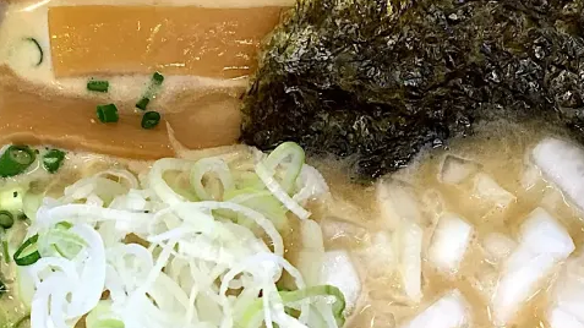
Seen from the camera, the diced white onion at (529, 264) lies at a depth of 24.4 cm.
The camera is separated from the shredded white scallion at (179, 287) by 23.5 cm.
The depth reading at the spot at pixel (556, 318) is 24.4 cm.
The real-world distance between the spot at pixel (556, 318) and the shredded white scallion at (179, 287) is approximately 6.6 cm.
